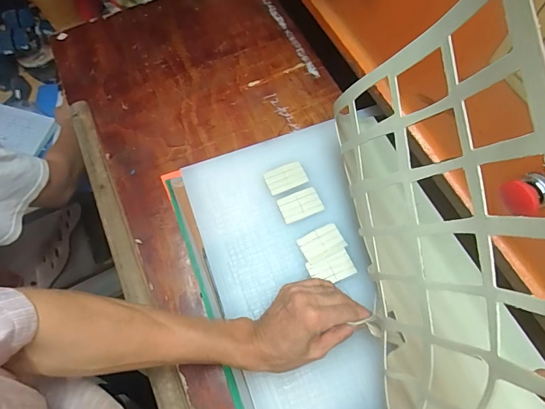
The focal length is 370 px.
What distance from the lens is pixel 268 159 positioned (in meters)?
0.56

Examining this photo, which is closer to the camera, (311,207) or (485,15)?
(485,15)

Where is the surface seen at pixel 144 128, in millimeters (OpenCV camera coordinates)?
(-221, -131, 629)

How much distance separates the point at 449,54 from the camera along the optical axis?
0.27 m

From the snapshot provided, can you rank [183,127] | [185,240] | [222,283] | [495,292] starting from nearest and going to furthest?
1. [495,292]
2. [222,283]
3. [185,240]
4. [183,127]

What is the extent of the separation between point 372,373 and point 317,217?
0.21 m

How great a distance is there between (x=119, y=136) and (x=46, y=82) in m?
0.50

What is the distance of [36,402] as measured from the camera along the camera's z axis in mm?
296

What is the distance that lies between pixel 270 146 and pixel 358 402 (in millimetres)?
363

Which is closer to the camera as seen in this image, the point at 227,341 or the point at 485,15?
the point at 485,15

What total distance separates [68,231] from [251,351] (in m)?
1.14

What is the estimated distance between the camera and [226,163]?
0.56 m

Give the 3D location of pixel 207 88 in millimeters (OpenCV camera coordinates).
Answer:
(-117, -209, 659)

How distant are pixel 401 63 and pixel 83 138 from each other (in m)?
0.51

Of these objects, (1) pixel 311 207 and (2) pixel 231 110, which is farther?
(2) pixel 231 110

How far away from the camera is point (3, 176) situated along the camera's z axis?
1.719 ft

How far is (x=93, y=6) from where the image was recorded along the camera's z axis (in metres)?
0.95

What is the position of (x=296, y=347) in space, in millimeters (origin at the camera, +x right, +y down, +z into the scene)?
(25, 150, 384)

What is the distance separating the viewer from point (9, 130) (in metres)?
0.82

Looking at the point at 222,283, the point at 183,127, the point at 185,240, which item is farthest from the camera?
the point at 183,127

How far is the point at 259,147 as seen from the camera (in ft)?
1.85

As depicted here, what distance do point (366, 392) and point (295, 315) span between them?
136mm

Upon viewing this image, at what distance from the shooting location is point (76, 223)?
1297 mm
